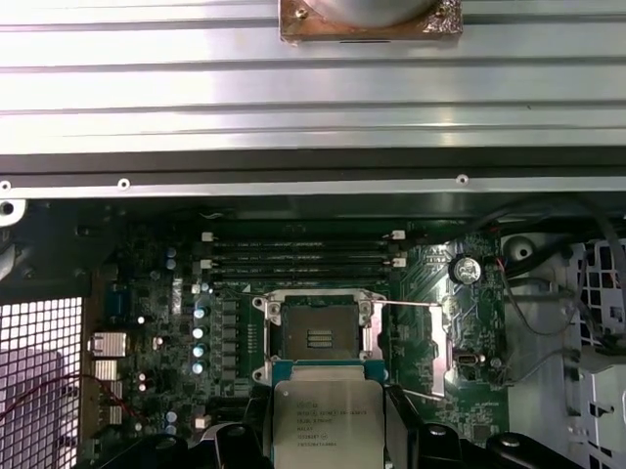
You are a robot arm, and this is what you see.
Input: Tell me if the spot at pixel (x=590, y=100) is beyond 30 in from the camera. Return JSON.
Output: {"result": false}
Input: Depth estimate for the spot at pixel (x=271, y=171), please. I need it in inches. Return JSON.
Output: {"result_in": 6.2}
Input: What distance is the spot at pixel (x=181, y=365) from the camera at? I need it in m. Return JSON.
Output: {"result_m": 0.296}
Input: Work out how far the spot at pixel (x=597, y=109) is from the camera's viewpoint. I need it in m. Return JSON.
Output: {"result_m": 0.329}
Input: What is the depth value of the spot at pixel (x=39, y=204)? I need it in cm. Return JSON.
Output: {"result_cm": 17.6}
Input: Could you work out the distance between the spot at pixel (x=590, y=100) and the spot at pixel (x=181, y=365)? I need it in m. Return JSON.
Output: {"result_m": 0.406}
